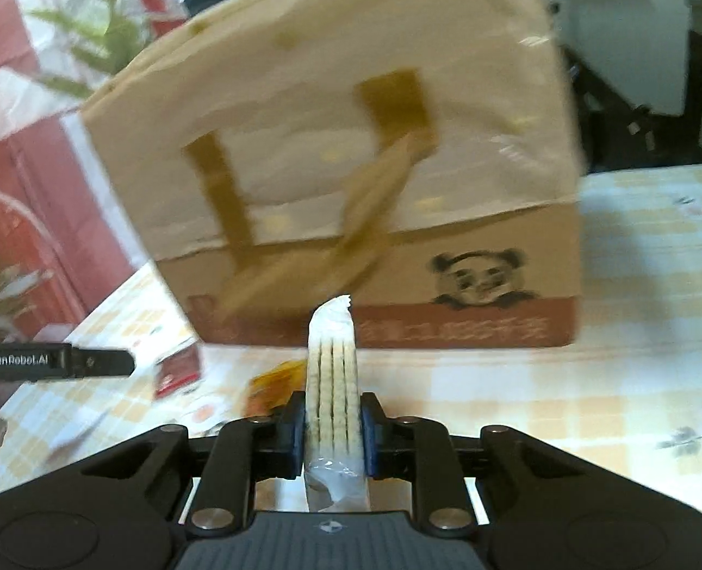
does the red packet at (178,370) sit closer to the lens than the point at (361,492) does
No
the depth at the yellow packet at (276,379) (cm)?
Close to 24.9 cm.
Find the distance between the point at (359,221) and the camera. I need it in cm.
The point at (359,221) sits about 20.0 cm away.
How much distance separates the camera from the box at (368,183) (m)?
It's 0.187 m away.
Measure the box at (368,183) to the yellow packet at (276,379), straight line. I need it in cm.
I get 13.6 cm.
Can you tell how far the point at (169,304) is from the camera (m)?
That's 0.437 m.
